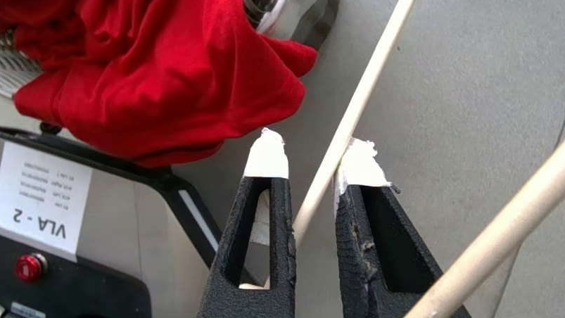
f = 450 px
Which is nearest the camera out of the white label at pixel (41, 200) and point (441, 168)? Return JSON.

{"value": "white label at pixel (41, 200)"}

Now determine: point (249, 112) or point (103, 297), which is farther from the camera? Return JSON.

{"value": "point (103, 297)"}

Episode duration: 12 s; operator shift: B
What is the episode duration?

The episode duration is 12 s.

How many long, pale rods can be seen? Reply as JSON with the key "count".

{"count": 2}

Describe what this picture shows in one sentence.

A black gripper with white-covered fingertips is around a thin wooden stick above a grey floor, with another stick to the right and a red cloth and a silver-and-black machine to the left.

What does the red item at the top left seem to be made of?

It seems to be made of fabric.

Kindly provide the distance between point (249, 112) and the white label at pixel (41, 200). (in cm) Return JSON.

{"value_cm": 26.7}

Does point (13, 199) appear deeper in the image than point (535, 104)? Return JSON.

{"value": false}

